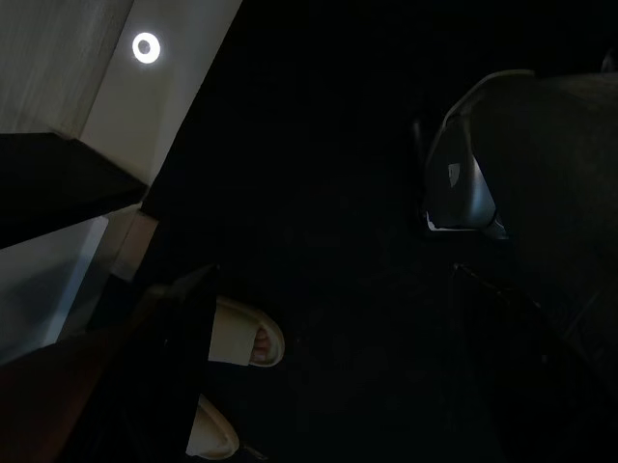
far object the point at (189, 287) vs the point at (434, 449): the point at (434, 449)
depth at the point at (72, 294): 572mm
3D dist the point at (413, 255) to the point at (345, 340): 171mm
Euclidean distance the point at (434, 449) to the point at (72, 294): 613mm
